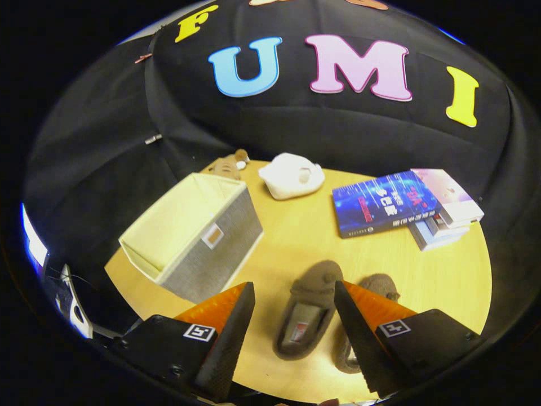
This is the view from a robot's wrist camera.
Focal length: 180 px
- Camera-to-wooden table at (x=295, y=237) range? In mm, please. Leave out the unit. (Use none if it's out of view.)
= 444
- Depth to the surface at (x=448, y=241), please. In mm, please. Leave out the unit.
= 292
- Give a pixel on the small brown toy, and its distance along the optical axis in mm. (Use none if it's out of view.)
= (x=227, y=164), 714 millimetres
